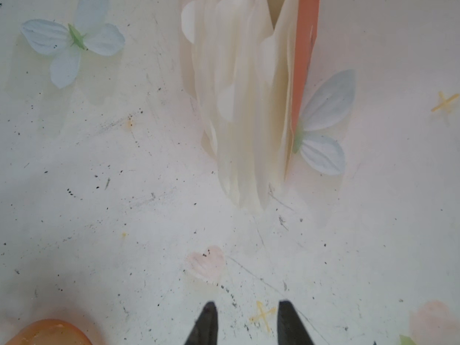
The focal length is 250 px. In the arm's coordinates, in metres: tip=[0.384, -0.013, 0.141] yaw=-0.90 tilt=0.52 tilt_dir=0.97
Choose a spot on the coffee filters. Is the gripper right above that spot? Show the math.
Coffee filters: at (245, 92)
Going straight down, the gripper lands at: (268, 236)
Error right in the image ≈ -0.002 m
Error up in the image ≈ 0.087 m
Image right, in the arm's axes = (cos(yaw), sin(yaw)) = (cos(-0.90), sin(-0.90)) = (0.622, -0.783)
Image up, in the arm's axes = (-sin(yaw), cos(yaw)) = (0.783, 0.622)
Move = error right × image right + error up × image up = -0.002 × (0.622, -0.783) + 0.087 × (0.783, 0.622) = (0.067, 0.056) m
New position = tip + move = (0.384, -0.013) + (0.067, 0.056) = (0.451, 0.043) m
Distance to move = √(0.067² + 0.056²) = 0.087 m
Lined up (within 0.02 m)? 0.087 ≥ 0.02, so no
